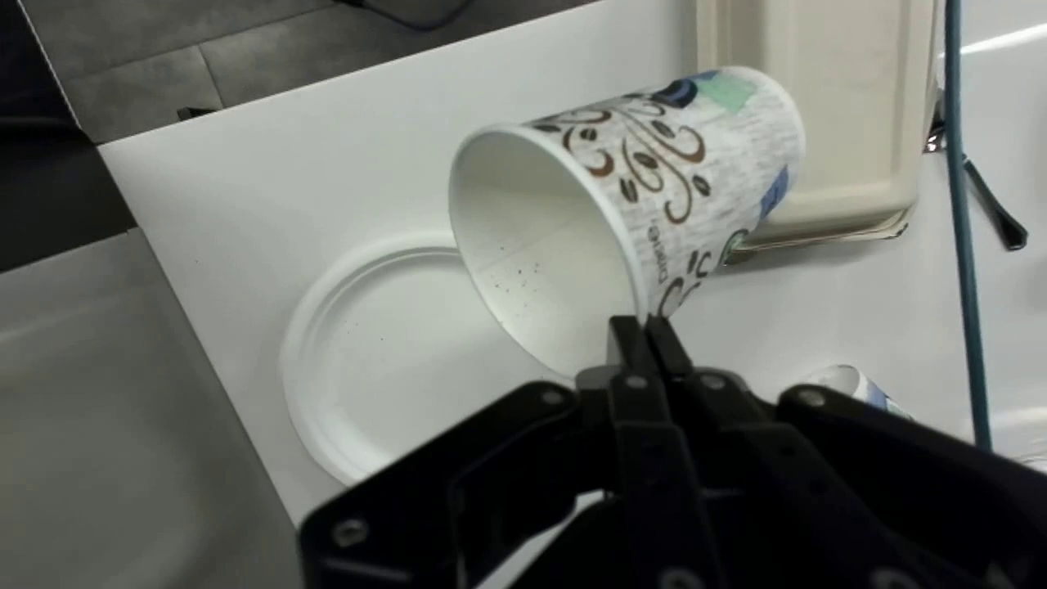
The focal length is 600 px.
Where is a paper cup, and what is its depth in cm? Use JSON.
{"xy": [608, 195], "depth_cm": 15.3}
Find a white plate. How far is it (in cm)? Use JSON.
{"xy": [402, 357], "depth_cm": 45.3}
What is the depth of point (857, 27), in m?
0.35
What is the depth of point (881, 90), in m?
0.37
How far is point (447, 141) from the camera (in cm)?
41.8
